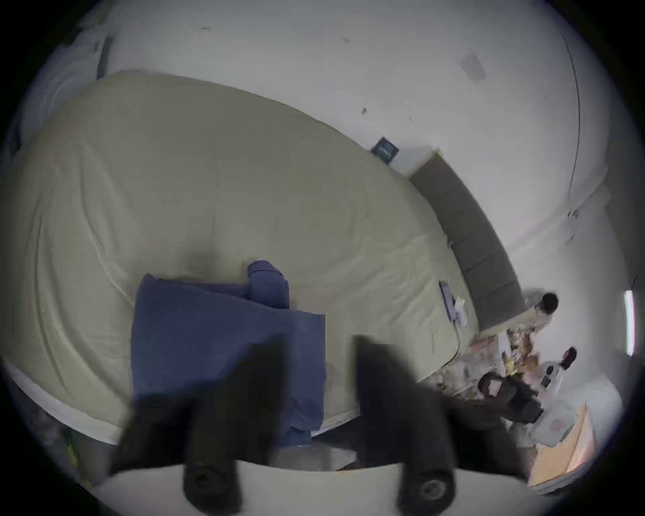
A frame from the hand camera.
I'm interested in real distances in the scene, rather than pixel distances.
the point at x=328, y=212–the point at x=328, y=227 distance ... 5.1 cm
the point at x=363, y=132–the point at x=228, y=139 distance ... 91.5 cm
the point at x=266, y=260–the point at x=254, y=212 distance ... 9.8 cm
